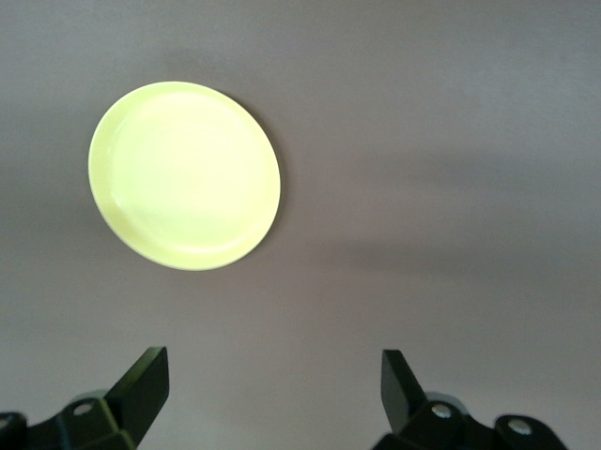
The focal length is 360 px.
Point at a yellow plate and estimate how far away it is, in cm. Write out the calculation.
Location: (184, 173)
Endpoints: (89, 175), (279, 175)
Size in the image = 279 - 89 = 190 px
Actual size ≈ 18.5 cm
Depth = focal length · actual size / size in the image = 360 · 18.5 / 190 = 35.1 cm
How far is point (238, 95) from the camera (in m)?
0.34
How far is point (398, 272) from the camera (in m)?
0.40
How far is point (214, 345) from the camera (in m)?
0.44
